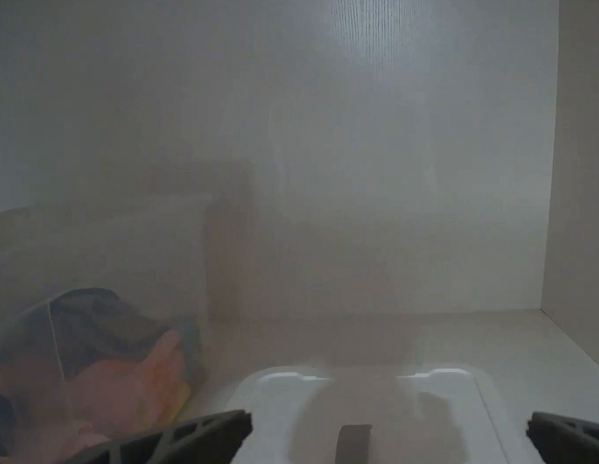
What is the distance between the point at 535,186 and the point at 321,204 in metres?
0.35

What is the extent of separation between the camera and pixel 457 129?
2.115 feet

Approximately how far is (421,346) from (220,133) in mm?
445

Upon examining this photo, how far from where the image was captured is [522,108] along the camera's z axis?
62.2cm

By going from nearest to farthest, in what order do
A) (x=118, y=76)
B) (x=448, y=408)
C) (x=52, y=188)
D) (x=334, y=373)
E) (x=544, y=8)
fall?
(x=448, y=408) → (x=334, y=373) → (x=544, y=8) → (x=118, y=76) → (x=52, y=188)

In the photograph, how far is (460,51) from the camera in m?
0.62

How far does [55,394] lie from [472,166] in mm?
604

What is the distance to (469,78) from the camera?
628mm

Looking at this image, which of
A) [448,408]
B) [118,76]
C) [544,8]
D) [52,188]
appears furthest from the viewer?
[52,188]

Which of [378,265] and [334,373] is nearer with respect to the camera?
[334,373]

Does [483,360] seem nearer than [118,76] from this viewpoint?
Yes

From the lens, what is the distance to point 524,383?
44.1cm

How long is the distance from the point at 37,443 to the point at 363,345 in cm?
41.0

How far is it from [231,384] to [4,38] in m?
0.70

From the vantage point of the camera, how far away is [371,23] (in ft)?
2.10

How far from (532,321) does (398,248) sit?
0.823 feet

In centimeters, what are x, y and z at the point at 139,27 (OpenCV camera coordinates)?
(-24.9, -31.4, 69.4)

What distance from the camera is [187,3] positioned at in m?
0.68

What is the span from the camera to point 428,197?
670mm

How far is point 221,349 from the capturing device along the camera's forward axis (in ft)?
2.07

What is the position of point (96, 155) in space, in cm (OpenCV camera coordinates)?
(-33.0, -12.6, 74.2)

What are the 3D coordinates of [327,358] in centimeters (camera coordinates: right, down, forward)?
(3.2, 16.7, 56.4)

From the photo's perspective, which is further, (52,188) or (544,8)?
(52,188)
